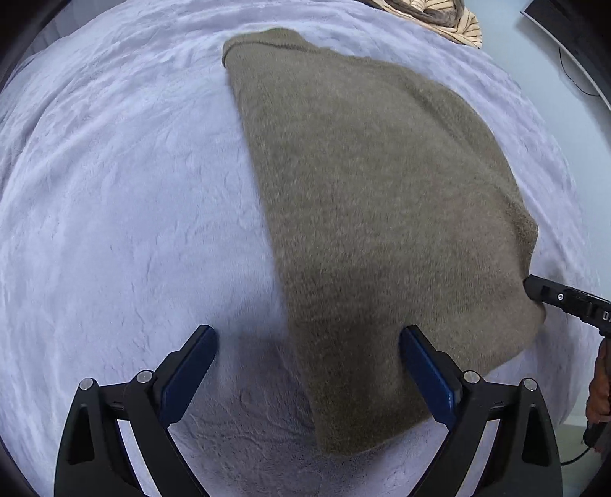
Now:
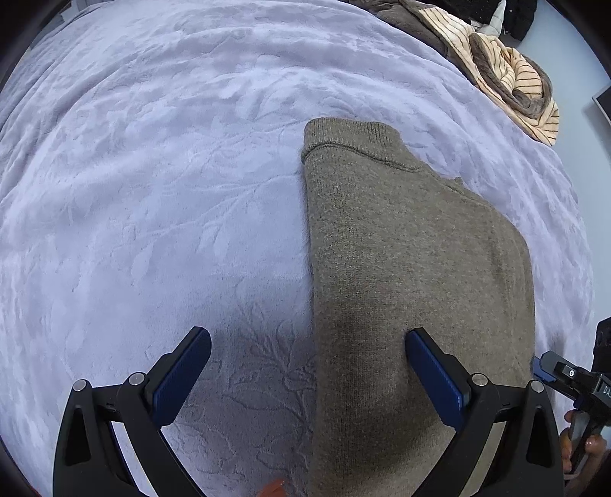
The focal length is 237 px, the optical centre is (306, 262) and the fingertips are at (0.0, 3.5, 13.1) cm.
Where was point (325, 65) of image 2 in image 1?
[239, 24]
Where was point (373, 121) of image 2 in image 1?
[274, 29]
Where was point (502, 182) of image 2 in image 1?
[419, 61]
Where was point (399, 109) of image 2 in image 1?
[304, 30]
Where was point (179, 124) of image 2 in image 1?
[131, 87]
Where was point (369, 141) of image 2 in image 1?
[270, 37]
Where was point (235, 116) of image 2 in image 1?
[173, 68]
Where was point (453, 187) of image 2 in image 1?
[357, 58]
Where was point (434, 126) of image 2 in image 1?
[336, 33]
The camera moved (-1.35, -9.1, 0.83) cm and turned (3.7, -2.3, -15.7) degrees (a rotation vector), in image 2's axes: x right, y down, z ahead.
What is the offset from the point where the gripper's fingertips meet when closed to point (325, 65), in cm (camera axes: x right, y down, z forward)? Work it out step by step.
Match in image 1: (239, 24)
Lens distortion: too large to triangulate
Depth by eye ~ 17.8 cm
Right of the camera ~ 1.9 cm
Down from the camera ~ -19.8 cm
Offset = (right, down, depth) - fingertips = (1.9, -19.8, 17.8) - (0.0, 3.5, 13.1) = (1.9, -23.3, 4.7) cm
If I closed now, would that point be between the fingertips? no
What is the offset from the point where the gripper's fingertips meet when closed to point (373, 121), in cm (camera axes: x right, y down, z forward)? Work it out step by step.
Match in image 1: (274, 29)
Lens distortion: too large to triangulate
Depth by eye ~ 15.0 cm
Right of the camera ~ 5.0 cm
Down from the camera ~ -10.5 cm
Offset = (right, down, depth) - fingertips = (5.0, -10.5, 15.0) - (0.0, 3.5, 13.1) = (5.0, -14.0, 1.9) cm
If I closed now, would that point be between the fingertips? no
